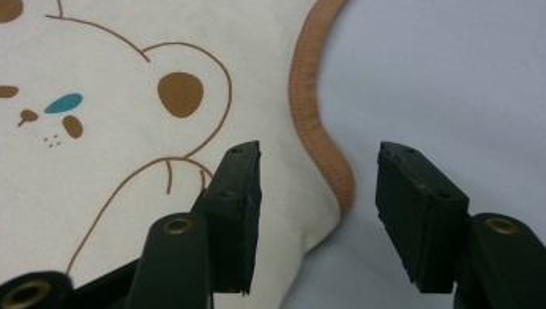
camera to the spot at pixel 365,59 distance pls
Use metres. 0.157 meters
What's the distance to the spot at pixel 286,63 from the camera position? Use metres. 0.159 meters
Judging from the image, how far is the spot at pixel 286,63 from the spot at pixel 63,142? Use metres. 0.104 meters
